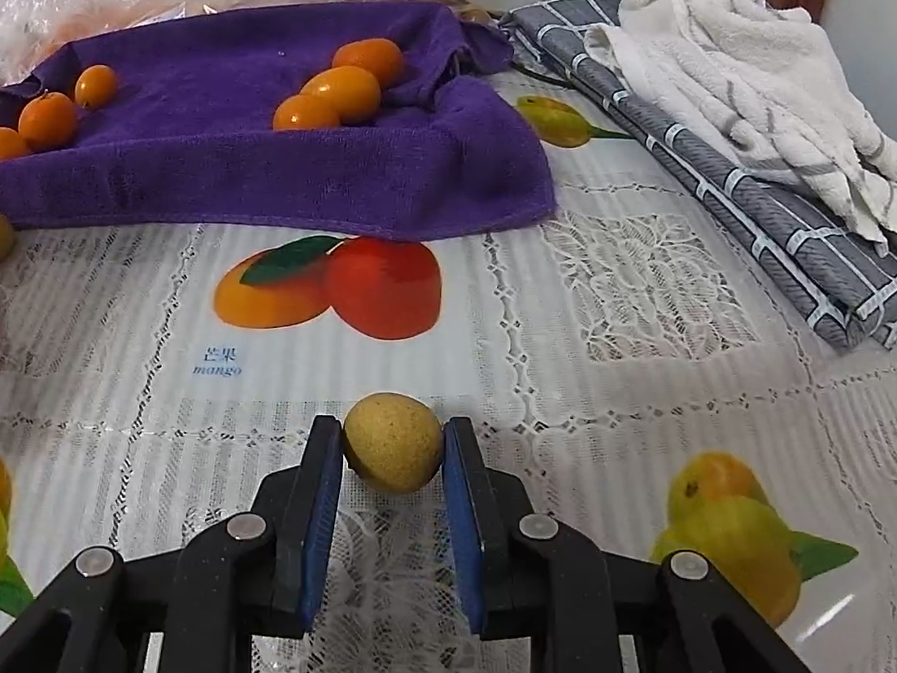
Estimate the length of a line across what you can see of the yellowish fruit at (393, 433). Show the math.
True span ≈ 2.4 cm
Edge pixels: (393, 393), (393, 493)
Span in the image = 493 - 393 = 100 px
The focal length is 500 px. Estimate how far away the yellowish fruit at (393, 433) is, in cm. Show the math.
Depth = focal length · true span / span in the image = 500 · 2.4 / 100 = 12.0 cm
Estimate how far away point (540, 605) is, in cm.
6.5
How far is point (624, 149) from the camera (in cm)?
24.6
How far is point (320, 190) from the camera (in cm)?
19.4
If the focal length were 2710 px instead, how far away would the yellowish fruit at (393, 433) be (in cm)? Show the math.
Depth = focal length · true span / span in the image = 2710 · 2.4 / 100 = 65.0 cm
